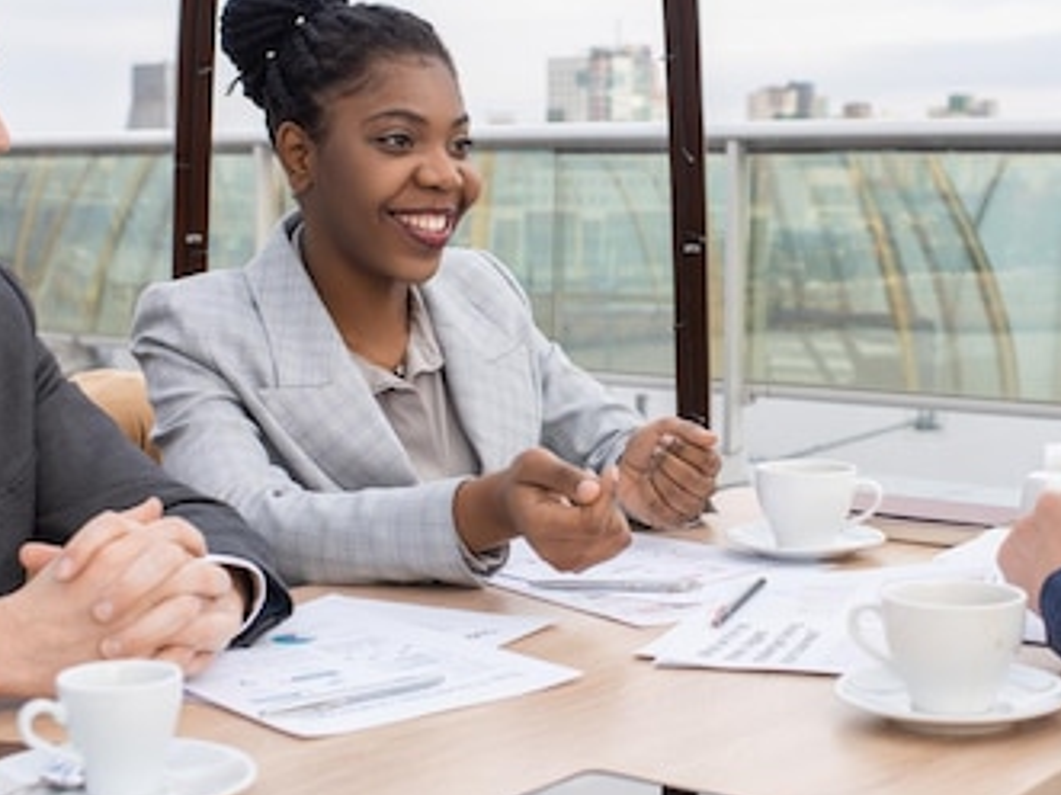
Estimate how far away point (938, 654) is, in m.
1.383
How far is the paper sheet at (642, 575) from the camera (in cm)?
195.1
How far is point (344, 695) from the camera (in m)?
1.472
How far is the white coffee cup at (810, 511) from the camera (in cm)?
208.6
